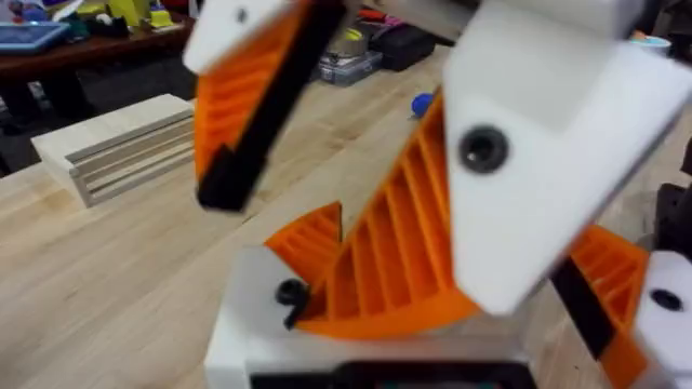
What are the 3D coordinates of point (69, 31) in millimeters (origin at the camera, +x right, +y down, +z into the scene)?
(-902, -550, 1298)

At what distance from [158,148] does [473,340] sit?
52.1 centimetres

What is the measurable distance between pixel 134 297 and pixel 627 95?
0.39 metres

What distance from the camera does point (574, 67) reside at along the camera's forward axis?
0.08 meters

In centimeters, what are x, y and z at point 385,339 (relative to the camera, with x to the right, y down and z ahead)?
(1.3, 4.2, 11.7)

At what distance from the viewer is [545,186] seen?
8.5cm

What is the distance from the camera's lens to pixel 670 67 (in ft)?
0.24

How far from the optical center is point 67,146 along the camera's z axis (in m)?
0.46

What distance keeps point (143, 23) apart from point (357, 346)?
1.68 m

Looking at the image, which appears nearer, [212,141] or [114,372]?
[212,141]

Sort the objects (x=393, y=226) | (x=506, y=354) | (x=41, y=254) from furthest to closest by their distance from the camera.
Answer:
(x=41, y=254) → (x=393, y=226) → (x=506, y=354)

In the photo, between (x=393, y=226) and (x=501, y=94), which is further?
(x=393, y=226)

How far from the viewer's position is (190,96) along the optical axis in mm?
2721

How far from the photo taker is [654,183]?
0.50 meters

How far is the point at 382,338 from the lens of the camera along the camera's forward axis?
11.8 centimetres

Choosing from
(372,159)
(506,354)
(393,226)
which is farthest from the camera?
(372,159)

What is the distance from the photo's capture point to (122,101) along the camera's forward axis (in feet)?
8.76

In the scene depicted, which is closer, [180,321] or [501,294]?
[501,294]

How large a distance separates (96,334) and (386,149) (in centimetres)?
40.1

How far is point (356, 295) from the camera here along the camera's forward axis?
0.13 metres

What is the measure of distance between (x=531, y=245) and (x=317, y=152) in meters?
0.48

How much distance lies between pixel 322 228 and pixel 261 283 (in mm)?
29

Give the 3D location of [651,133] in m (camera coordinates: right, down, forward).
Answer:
(0.059, -0.012, 0.075)
